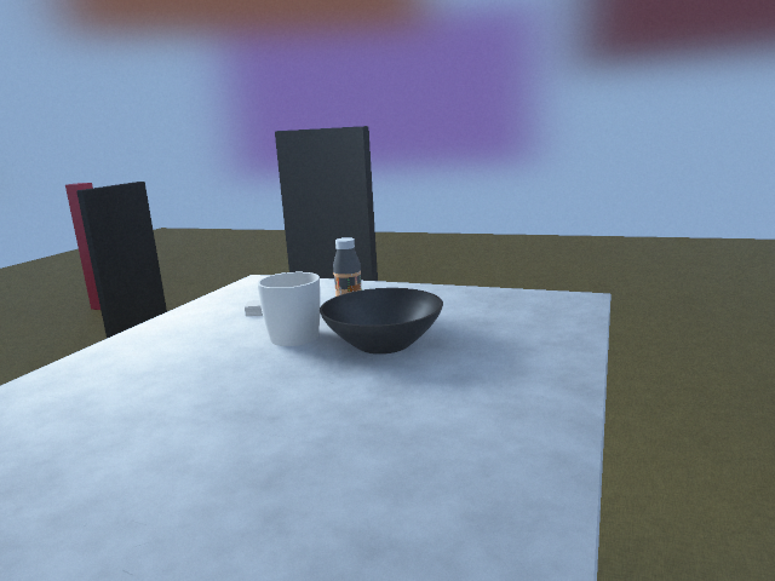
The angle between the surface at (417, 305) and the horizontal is 54°.
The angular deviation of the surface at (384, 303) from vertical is 36°.
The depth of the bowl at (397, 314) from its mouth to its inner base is 2.2 inches.
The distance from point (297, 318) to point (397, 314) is 6.1 inches.
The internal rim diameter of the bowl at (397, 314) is 6.6 inches.
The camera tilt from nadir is 74°.
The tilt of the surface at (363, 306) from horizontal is 52°.
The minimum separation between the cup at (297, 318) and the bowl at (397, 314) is 0.4 inches.
